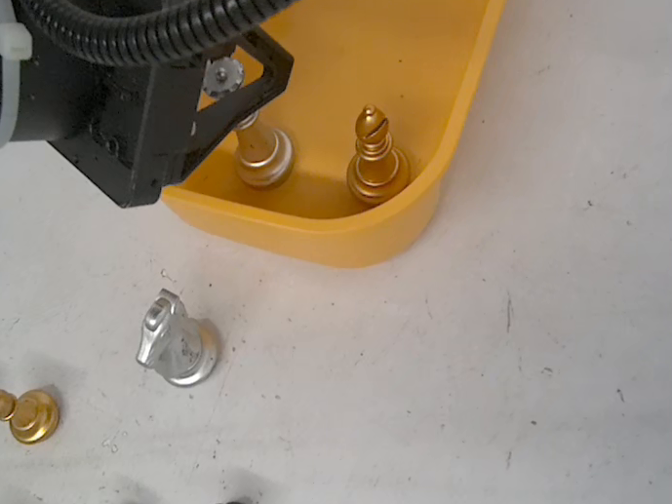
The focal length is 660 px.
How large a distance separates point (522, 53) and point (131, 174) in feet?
0.713

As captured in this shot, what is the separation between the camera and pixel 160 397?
0.306m

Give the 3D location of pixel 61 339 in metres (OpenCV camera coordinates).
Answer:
(-0.145, 0.043, 0.327)

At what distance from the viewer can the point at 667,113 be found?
0.321 metres

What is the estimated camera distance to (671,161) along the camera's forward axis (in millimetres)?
312

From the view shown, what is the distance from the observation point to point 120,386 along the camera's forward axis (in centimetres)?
31.1

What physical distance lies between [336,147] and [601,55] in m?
0.131

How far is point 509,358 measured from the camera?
28.7 cm

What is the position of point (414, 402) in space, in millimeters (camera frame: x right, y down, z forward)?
(32, 62, 286)

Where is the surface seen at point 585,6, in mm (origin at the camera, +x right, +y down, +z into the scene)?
(119, -110, 351)

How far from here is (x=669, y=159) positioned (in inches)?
12.27

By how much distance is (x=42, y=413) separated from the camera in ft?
0.988

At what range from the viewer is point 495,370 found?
0.286 meters

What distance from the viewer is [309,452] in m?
0.284
